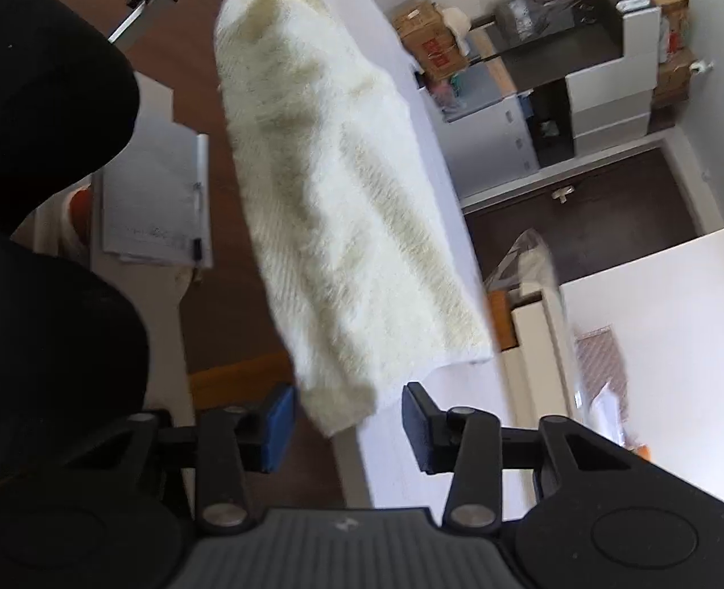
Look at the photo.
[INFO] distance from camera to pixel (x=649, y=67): 1953 mm
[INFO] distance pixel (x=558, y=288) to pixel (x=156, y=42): 1208 mm
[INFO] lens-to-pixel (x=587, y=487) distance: 57 mm
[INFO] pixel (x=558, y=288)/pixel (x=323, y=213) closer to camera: Pixel (x=323, y=213)
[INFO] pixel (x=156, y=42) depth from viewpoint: 963 mm
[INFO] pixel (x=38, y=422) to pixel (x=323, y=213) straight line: 192 mm
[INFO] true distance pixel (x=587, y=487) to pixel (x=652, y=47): 2886 mm
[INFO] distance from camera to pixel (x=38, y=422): 173 mm
